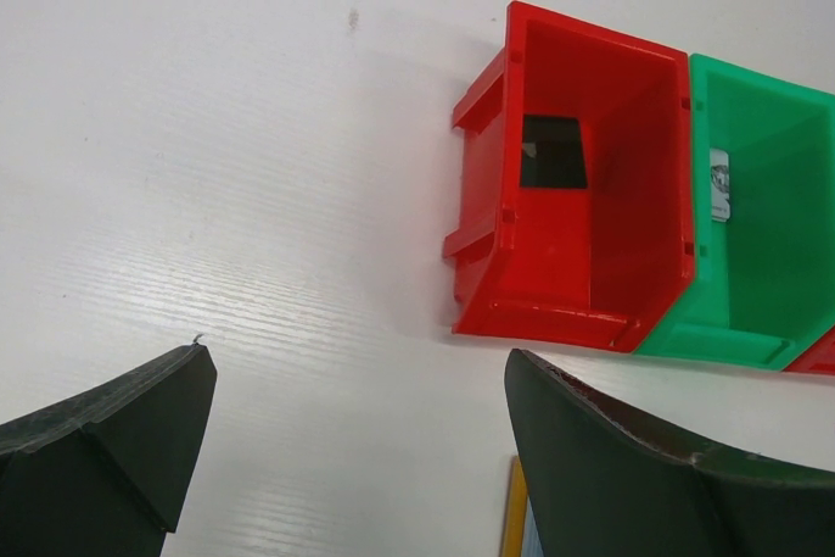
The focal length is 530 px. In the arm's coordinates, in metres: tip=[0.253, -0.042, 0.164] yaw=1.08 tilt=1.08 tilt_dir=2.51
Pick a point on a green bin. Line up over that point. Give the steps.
Green bin: pixel (769, 293)
Going straight down, the gripper lands at: (296, 373)
Offset right in the image ~ 0.318 m
Offset up in the image ~ 0.059 m
Image right, in the arm's axes = (cos(yaw), sin(yaw)) = (cos(1.08), sin(1.08)) = (0.471, 0.882)
Image up, in the arm's axes = (-sin(yaw), cos(yaw)) = (-0.882, 0.471)
Move = offset right * image right + offset up * image up = 0.318 * (0.471, 0.882) + 0.059 * (-0.882, 0.471) = (0.098, 0.308) m
Target = tip + move = (0.253, -0.042) + (0.098, 0.308) = (0.351, 0.266) m
Distance to move = sqrt(0.098**2 + 0.308**2) = 0.323 m
Lined up to begin with (within 0.02 m)? 0.323 >= 0.02, so no
